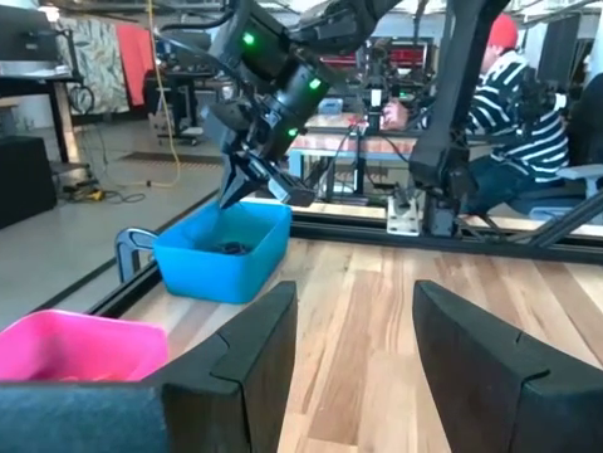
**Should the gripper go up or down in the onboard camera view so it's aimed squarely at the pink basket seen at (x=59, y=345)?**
Move down in the image.

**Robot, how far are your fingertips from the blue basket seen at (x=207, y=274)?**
My estimate: 38.2 centimetres.

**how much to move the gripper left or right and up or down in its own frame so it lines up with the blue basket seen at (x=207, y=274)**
It's 14.2 centimetres to the left and 15.1 centimetres down.

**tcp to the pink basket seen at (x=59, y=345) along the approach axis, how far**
About 18.9 centimetres along the axis.

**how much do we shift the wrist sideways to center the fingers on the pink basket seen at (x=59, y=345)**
It comes to 23.3 centimetres to the left.

